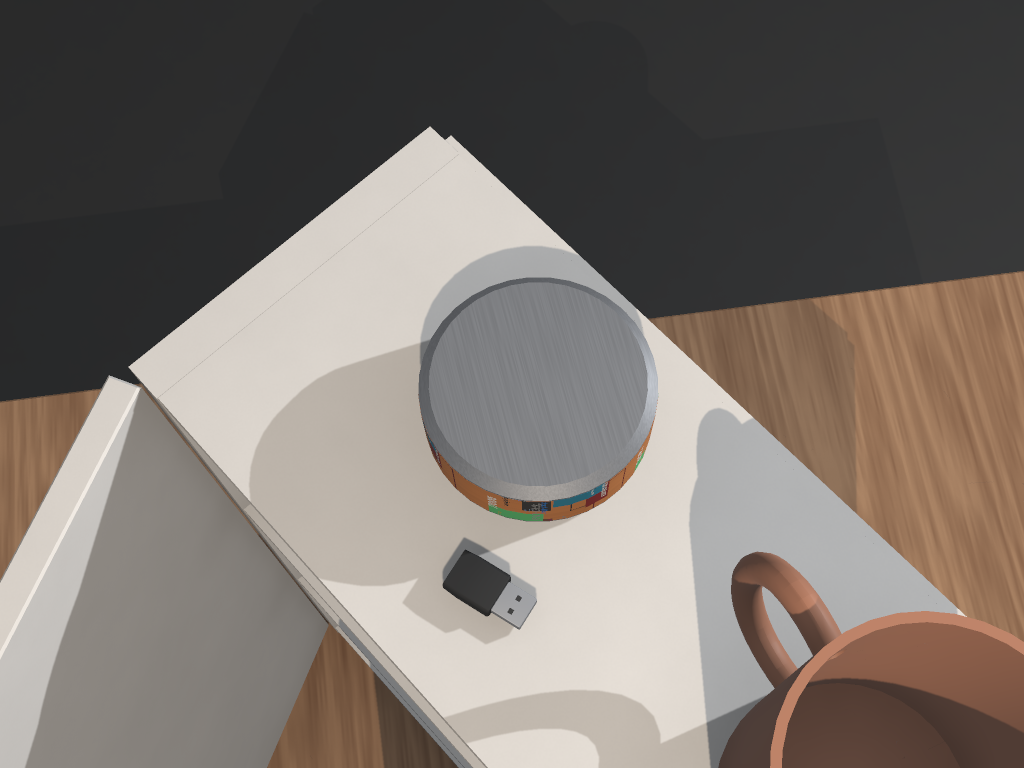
Query: The point at (x=139, y=617) to the mug at pixel (x=876, y=686), how far? Roughly is fine.
Result: 32 cm
Query: What's the depth to the mug at pixel (x=876, y=686)? Roughly is fine.
Result: 44 cm
Query: Is it the point at (x=379, y=67) or the plug at pixel (x=488, y=590) that's farther from the camera?
Result: The point at (x=379, y=67)
Query: Camera distance of the can at pixel (x=538, y=398)? Roughly is fine.
Result: 46 cm
Query: For this image, determine the depth of the point at (x=667, y=324). Roughly is fine.
Result: 103 cm
Query: What distance separates the point at (x=857, y=41) from the camera? Roughly is fine.
Result: 203 cm
Query: Is the gap between the camera and the point at (x=209, y=189) smaller than 500 cm? Reply YES or NO.
Result: YES
